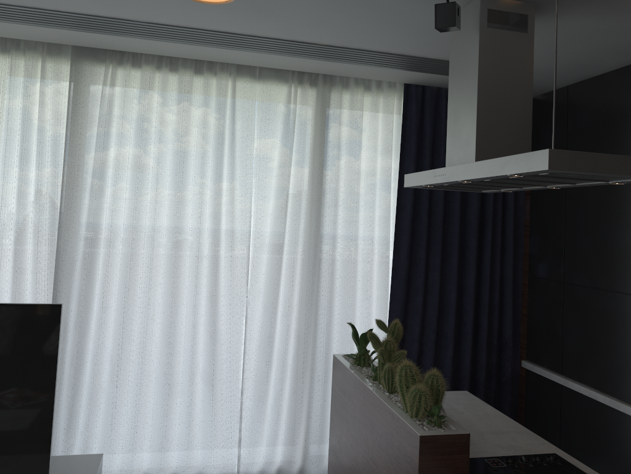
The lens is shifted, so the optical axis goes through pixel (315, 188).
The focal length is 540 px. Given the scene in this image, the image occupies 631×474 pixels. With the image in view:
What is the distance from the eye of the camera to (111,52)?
10.6 ft

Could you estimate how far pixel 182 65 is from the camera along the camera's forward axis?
3.30 meters

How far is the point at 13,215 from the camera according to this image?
123 inches

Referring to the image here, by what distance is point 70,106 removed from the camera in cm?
317

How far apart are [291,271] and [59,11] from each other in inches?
75.6

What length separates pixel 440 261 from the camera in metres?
3.58

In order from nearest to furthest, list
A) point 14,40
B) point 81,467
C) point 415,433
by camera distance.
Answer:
point 415,433
point 81,467
point 14,40

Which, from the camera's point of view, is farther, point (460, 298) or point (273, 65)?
point (460, 298)

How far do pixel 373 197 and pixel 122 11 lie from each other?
1.86 meters

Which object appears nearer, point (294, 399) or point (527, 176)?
point (527, 176)

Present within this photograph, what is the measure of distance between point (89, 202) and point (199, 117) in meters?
0.82

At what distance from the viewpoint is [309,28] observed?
8.66ft

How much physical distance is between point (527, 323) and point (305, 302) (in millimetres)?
1522

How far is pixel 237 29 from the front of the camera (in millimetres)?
2709

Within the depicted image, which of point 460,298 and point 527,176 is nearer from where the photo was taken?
point 527,176

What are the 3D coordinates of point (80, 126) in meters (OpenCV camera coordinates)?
(-1.37, -0.36, 3.17)

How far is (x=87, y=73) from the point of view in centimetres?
320

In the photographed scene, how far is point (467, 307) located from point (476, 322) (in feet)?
0.54

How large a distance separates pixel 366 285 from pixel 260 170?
101 centimetres

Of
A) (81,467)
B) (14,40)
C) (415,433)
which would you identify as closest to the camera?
(415,433)

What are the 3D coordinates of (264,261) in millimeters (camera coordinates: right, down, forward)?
(-321, 464, 3434)

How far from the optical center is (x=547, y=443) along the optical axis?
2.24 m

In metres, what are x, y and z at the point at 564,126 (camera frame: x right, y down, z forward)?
(1.57, -0.39, 3.42)
